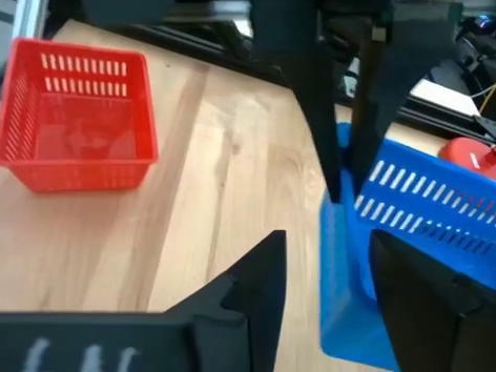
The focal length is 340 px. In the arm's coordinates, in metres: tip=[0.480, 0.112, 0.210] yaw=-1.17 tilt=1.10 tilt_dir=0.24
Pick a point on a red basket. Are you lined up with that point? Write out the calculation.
Red basket: at (75, 145)
Spot straight below the gripper: below the picture
Offset right in the picture ~ -0.174 m
Offset up in the picture ~ 0.184 m
Picture right, in the arm's axes = (cos(yaw), sin(yaw)) = (cos(-1.17), sin(-1.17)) = (0.390, -0.921)
Picture up, in the arm's axes = (-sin(yaw), cos(yaw)) = (0.921, 0.390)
Move = offset right * picture right + offset up * picture up = -0.174 * (0.390, -0.921) + 0.184 * (0.921, 0.390) = (0.102, 0.232) m
Target = tip + move = (0.480, 0.112) + (0.102, 0.232) = (0.582, 0.344) m
Distance to move = sqrt(0.102**2 + 0.232**2) = 0.253 m
Lined up (within 0.02 m)? 0.253 >= 0.02, so no
